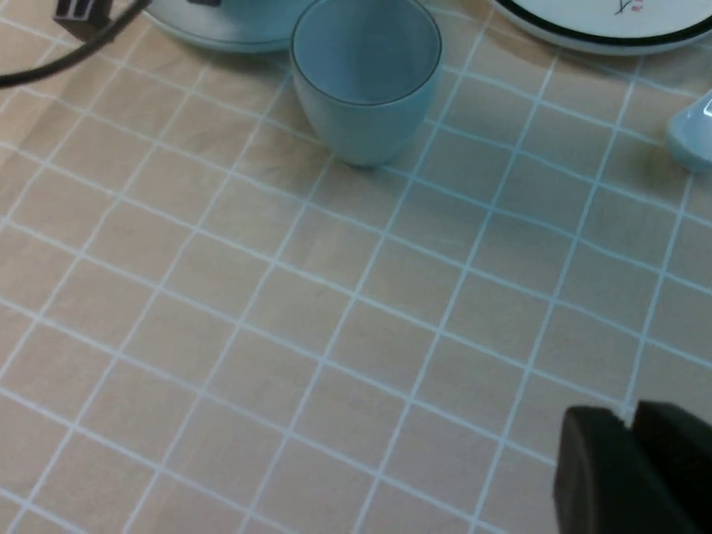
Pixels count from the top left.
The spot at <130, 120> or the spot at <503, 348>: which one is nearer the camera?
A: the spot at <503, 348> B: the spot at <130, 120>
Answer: A: the spot at <503, 348>
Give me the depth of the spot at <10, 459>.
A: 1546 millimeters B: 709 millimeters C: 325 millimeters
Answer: C: 325 millimeters
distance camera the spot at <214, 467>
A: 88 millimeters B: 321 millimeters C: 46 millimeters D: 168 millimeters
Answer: B: 321 millimeters
